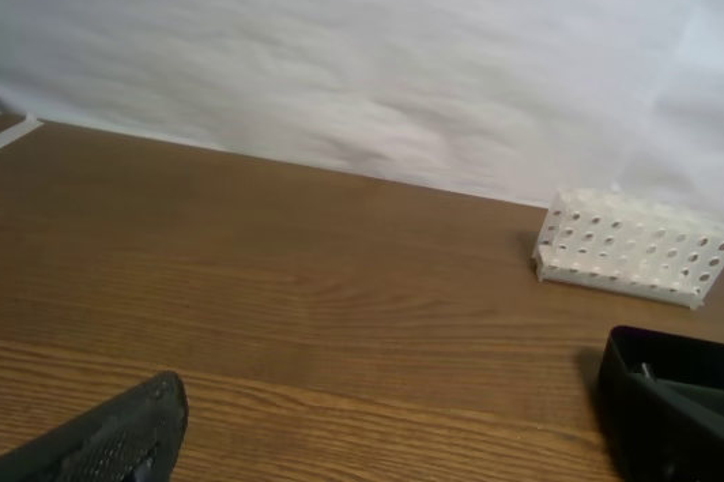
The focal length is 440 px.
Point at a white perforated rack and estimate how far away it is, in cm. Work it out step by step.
Position in the image: (622, 244)
Edges: (627, 293), (645, 201)
Span in the image = √((645 - 627)² + (293 - 201)²) = 94 px
Actual span ≈ 10.2 cm
Distance from the camera = focal length × actual span / span in the image = 440 × 10.2 / 94 = 47.7 cm
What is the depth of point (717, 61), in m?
0.540
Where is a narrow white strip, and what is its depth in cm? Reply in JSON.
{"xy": [18, 130], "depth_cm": 59.3}
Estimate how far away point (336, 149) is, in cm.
62.7
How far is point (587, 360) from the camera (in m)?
0.380
